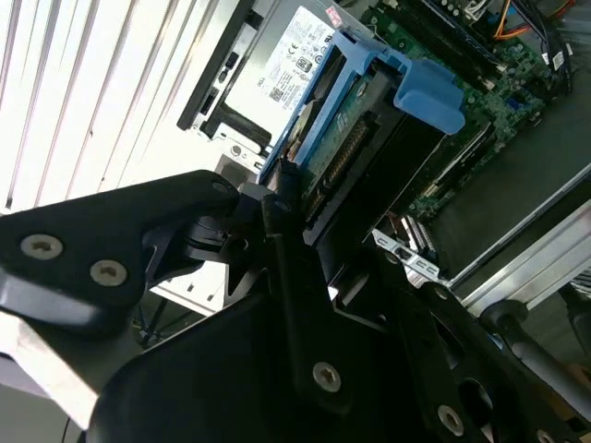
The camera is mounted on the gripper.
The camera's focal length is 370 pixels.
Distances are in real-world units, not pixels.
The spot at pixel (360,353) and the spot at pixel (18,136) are 621 mm apart.
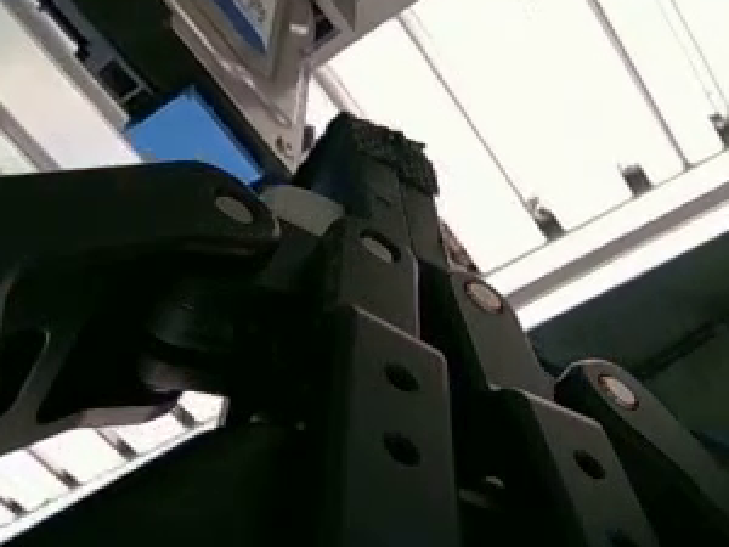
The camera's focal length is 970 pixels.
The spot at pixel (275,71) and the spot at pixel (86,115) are 166 mm apart.
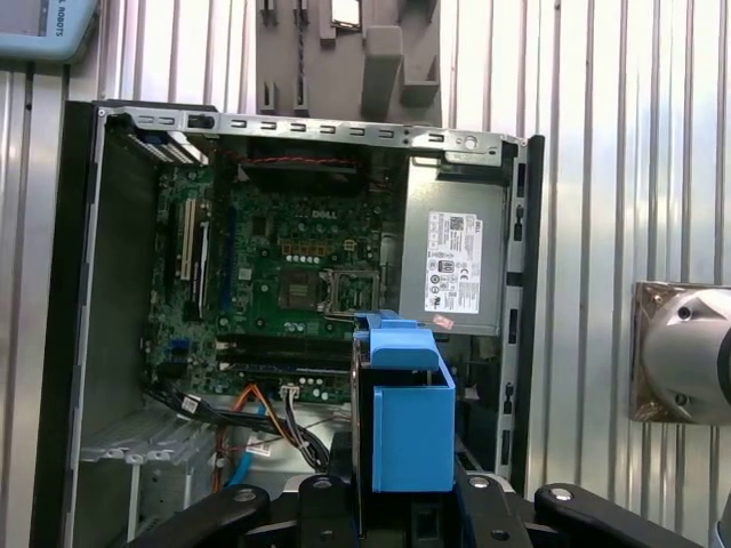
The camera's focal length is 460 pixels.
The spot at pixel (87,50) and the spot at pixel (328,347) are 433 mm apart.
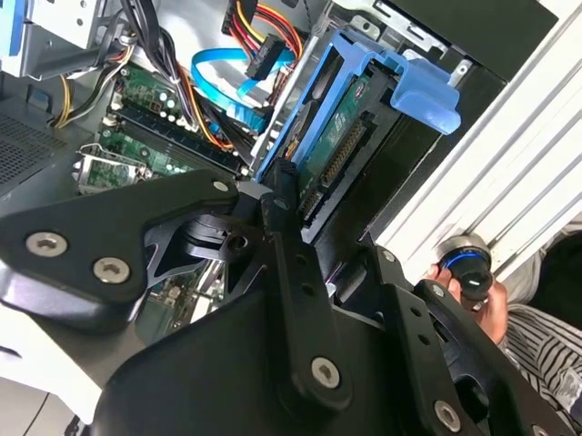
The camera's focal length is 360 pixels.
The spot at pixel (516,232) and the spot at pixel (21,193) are 535 mm apart.
